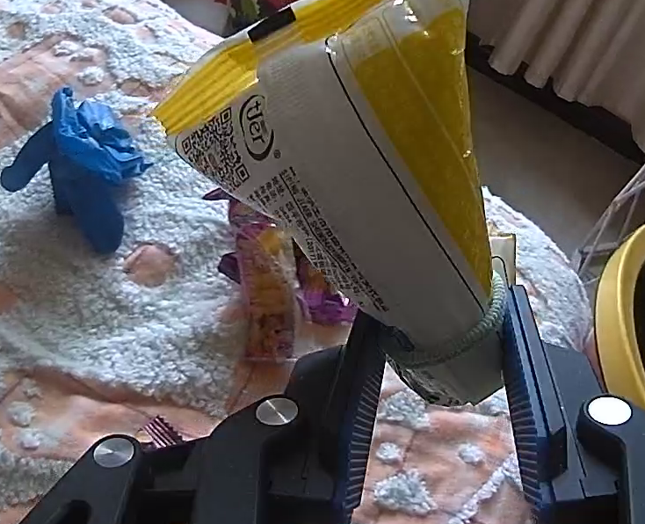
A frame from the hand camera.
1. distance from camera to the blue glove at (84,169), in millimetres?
214
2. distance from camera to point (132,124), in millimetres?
282
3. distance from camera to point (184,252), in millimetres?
248
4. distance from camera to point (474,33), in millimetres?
1300
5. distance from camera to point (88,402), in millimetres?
195
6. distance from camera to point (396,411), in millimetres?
224
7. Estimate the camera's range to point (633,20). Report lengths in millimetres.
1008
